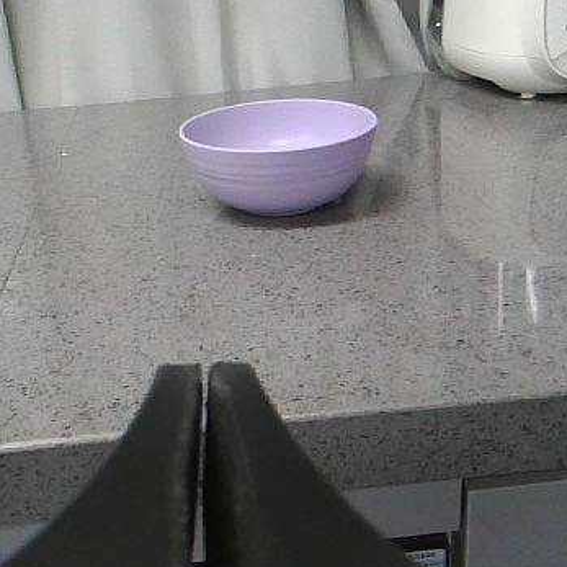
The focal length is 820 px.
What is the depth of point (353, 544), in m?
0.075
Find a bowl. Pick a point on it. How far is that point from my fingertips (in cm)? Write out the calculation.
Where the fingertips would meet: at (208, 425), depth ≈ 12.0 cm
Bowl: at (275, 157), depth ≈ 49.9 cm
Ahead = object depth − fingertip depth = 49.9 − 12.0 = 37.9 cm
Right of the fingertips ≈ 4.1 cm
Down from the fingertips ≈ -6.9 cm
Distance = √(ahead² + right² + down²) = √(37.9² + 4.1² + (-6.9)²) = 38.7 cm
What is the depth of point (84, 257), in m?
0.520
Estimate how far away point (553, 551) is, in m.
0.391
